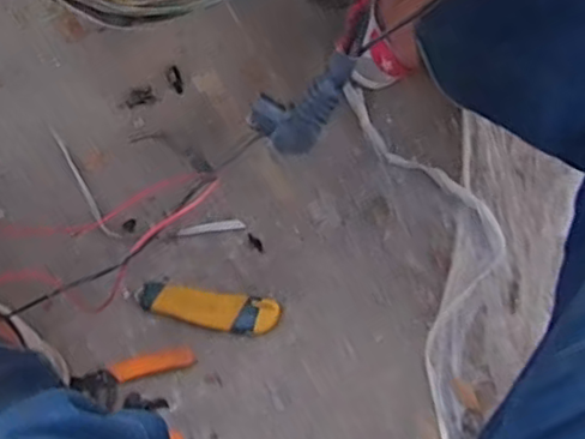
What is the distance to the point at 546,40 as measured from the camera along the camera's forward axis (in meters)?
0.669

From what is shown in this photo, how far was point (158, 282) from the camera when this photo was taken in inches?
32.77

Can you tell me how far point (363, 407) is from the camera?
0.791 metres

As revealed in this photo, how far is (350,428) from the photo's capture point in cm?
78.2

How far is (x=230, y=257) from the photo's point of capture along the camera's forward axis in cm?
85.7

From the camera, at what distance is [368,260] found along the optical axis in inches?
33.56

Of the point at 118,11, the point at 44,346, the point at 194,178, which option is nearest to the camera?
the point at 118,11

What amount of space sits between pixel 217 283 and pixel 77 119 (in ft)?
0.888

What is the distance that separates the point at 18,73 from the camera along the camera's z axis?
935mm

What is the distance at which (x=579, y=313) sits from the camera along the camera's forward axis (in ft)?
1.877

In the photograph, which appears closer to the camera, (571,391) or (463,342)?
(571,391)

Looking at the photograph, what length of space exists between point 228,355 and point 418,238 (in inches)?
10.01

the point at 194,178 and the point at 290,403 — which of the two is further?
the point at 194,178

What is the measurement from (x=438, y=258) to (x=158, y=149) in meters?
0.352

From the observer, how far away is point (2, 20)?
966 millimetres

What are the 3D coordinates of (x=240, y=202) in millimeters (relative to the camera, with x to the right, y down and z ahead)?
(-61, -20, 885)

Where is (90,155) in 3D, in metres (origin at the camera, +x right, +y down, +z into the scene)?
(-0.239, -0.076, 0.897)

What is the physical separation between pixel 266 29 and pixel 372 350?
1.508 feet

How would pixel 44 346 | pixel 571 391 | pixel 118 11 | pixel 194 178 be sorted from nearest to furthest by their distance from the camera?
pixel 571 391 → pixel 118 11 → pixel 44 346 → pixel 194 178

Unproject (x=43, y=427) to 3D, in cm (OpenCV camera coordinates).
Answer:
(-11.8, 9.9, 35.8)

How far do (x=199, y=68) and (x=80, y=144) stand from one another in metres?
0.174

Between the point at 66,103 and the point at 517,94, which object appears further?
the point at 66,103

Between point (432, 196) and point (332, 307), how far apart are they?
18.1cm
